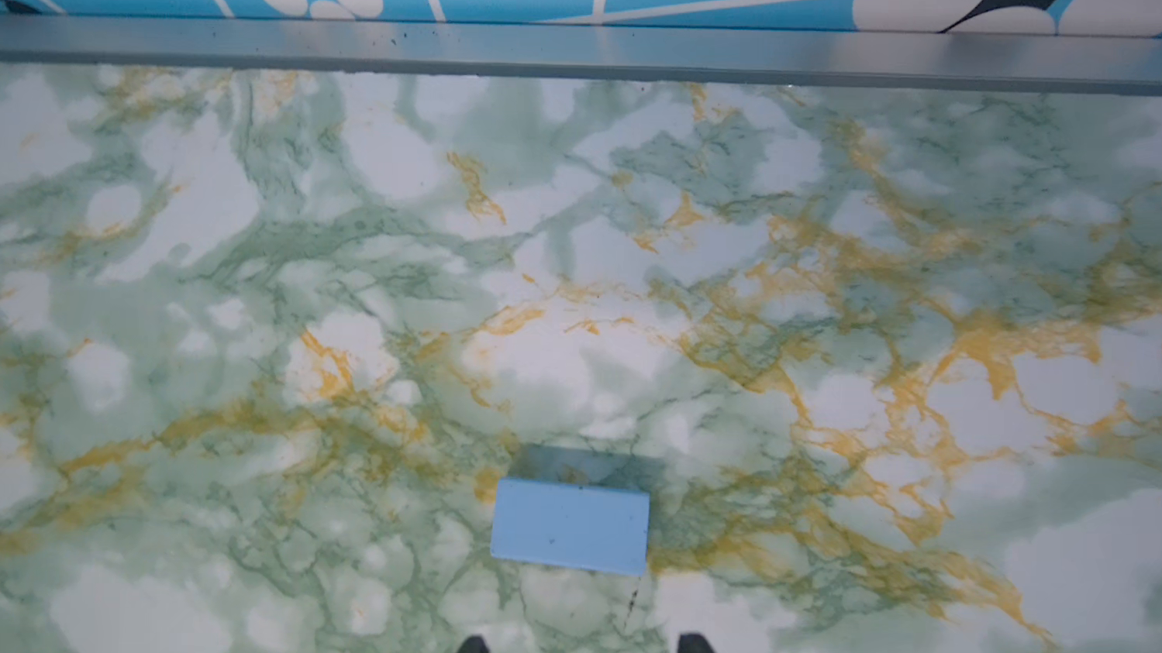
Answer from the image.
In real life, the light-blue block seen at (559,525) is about 5.9 cm long.
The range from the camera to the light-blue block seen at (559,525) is 20.2 cm.
